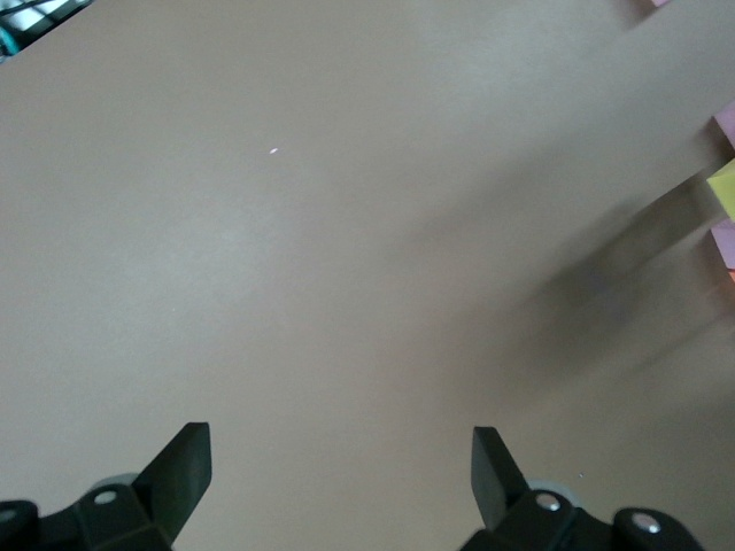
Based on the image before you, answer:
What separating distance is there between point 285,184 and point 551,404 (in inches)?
18.28

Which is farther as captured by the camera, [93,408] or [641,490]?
[641,490]

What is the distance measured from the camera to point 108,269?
21.64 inches

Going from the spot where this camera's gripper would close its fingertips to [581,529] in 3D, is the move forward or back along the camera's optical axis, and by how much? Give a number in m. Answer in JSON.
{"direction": "back", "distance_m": 0.064}

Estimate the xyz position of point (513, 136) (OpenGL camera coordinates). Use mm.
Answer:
(177, 179, -549)

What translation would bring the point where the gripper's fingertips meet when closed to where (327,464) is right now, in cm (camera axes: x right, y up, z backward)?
(-4.9, -19.1, -44.7)

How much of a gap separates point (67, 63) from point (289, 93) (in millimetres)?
255

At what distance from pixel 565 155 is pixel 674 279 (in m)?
0.23

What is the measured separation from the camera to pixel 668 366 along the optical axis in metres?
0.61

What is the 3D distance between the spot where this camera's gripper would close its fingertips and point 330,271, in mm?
411

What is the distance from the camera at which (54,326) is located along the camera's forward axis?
0.56 metres

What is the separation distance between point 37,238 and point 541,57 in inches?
25.63

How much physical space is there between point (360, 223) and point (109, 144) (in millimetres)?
312

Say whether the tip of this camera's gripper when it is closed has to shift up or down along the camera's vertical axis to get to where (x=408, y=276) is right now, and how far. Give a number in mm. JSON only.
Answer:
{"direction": "up", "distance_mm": 68}

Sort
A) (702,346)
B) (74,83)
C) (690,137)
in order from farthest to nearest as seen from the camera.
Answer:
(702,346), (690,137), (74,83)

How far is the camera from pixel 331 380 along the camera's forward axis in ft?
1.94

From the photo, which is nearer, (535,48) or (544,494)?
(544,494)

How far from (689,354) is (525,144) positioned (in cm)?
37.5

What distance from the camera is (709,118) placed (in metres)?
0.56

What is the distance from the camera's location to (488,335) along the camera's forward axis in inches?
23.33

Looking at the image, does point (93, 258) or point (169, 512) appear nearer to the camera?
point (169, 512)

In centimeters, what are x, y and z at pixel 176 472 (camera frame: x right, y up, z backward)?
(-5.5, -5.4, -12.5)

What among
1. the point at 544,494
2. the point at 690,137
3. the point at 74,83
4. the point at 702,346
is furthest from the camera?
the point at 702,346

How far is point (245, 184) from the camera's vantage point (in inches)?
21.32

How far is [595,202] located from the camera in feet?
1.87

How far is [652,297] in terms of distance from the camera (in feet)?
1.95

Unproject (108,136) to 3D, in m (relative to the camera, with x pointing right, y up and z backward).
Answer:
(-0.311, 0.172, -0.523)
